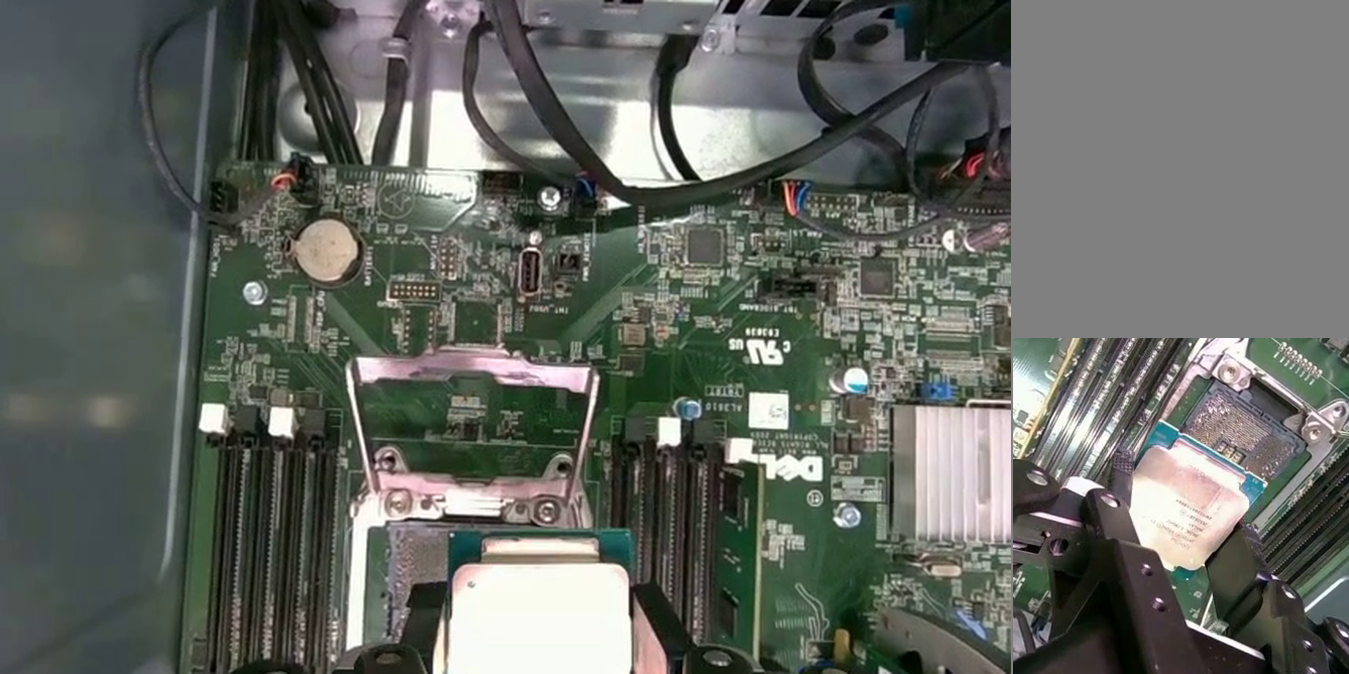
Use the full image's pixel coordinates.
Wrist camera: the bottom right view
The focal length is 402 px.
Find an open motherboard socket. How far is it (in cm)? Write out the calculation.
Location: (1244, 423)
Edge pixels: (1196, 404), (1289, 464)
Span in pixels = √((1289 - 1196)² + (464 - 404)²) = 111 px
True span ≈ 5.2 cm
Distance = focal length × true span / span in pixels = 402 × 5.2 / 111 = 18.8 cm
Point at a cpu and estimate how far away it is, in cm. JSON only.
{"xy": [1190, 511], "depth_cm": 14.5}
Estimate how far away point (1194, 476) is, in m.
0.14
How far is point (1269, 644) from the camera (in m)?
0.10
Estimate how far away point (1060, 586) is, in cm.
10.8
